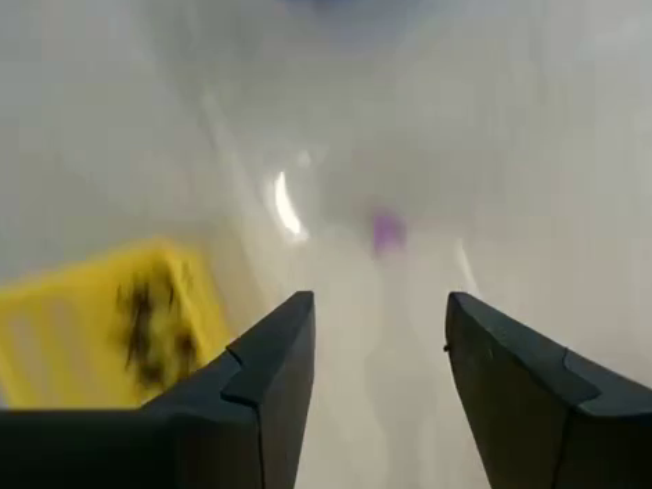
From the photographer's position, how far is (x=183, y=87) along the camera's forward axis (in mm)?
255

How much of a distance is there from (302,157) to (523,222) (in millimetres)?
130

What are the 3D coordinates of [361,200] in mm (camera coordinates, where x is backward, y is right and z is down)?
(-255, 21, -25)

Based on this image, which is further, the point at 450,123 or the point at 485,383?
the point at 450,123

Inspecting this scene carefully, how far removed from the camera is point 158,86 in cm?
25.6

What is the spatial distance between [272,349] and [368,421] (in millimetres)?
228

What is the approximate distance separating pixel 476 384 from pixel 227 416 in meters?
0.053

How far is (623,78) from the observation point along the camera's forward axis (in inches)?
8.94

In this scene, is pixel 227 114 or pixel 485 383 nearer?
pixel 485 383

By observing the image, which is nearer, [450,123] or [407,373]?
[450,123]

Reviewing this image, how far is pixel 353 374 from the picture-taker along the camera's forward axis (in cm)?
27.6

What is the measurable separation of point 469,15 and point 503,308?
16.2 centimetres

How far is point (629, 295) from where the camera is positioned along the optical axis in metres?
0.248

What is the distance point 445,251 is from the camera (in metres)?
0.255

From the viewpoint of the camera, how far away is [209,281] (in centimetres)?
26.8

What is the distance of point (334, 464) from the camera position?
0.949ft

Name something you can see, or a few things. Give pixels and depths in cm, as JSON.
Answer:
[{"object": "purple trinket", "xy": [385, 232], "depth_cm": 25.7}, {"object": "yellow basket", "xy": [103, 320], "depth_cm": 28.2}]

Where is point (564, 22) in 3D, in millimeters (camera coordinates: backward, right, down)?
(-226, 124, -115)
